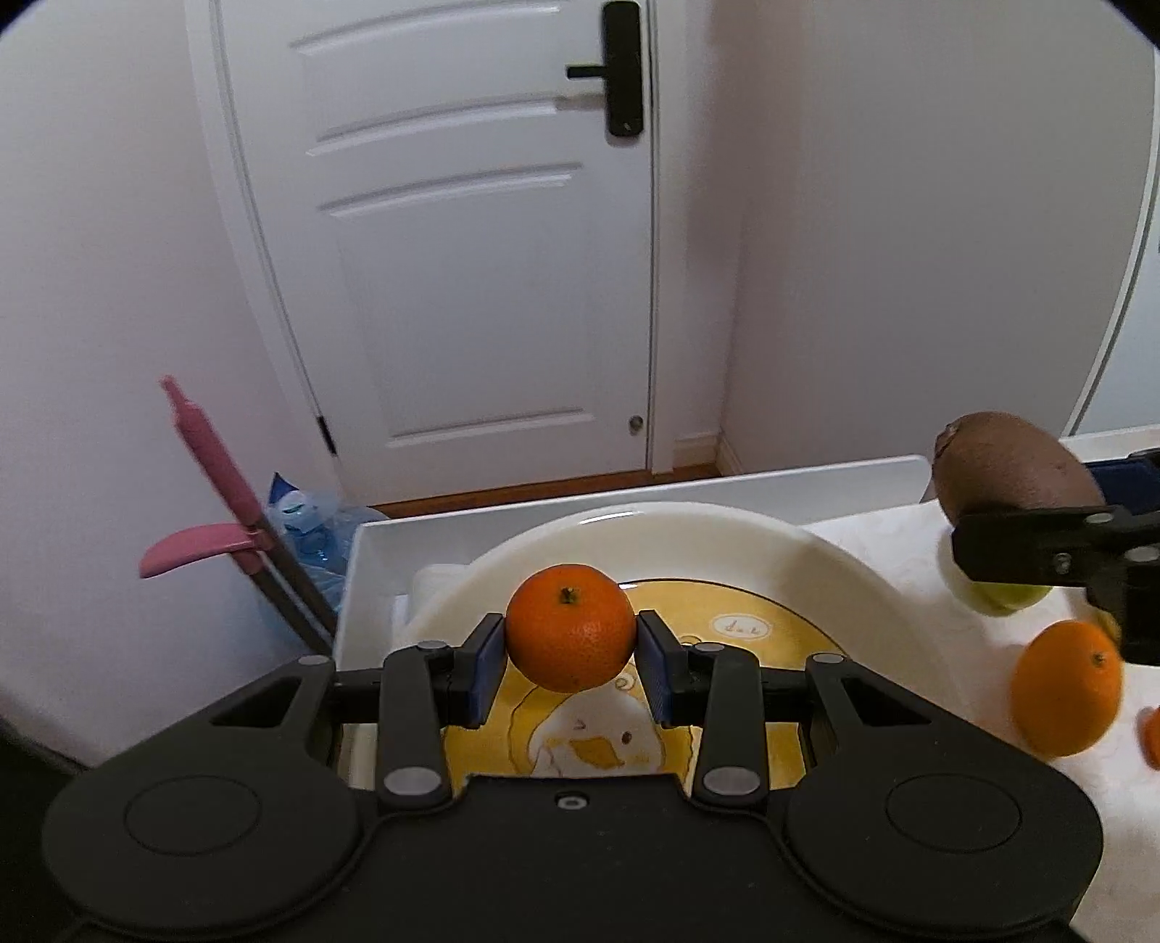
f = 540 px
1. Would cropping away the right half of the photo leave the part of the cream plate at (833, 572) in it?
no
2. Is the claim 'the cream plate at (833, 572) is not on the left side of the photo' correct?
yes
